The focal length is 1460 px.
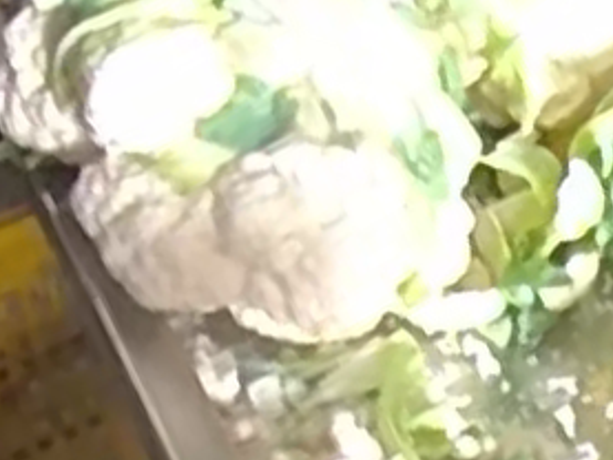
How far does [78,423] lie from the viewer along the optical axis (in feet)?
3.012

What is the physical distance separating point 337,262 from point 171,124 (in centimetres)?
7.0

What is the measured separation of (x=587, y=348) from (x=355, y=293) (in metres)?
0.128

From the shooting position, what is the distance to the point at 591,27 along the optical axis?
22.35 inches

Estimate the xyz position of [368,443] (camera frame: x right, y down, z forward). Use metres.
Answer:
(0.022, 0.074, 0.512)

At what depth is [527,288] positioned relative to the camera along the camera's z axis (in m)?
0.549

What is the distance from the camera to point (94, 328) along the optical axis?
2.875 ft

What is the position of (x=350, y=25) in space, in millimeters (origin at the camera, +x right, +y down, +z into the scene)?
(16, -72, 511)

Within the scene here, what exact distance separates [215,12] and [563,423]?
0.191 metres

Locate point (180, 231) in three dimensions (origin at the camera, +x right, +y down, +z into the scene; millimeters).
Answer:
(-40, 0, 475)

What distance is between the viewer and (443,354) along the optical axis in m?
0.554

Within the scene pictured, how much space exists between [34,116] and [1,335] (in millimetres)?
357

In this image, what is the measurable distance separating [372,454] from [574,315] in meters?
0.108

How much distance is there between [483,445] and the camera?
52.0 cm

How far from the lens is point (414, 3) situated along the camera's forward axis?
21.50 inches

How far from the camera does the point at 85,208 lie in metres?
0.487

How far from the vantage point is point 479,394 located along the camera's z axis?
1.769 ft

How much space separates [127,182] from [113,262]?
0.027 metres
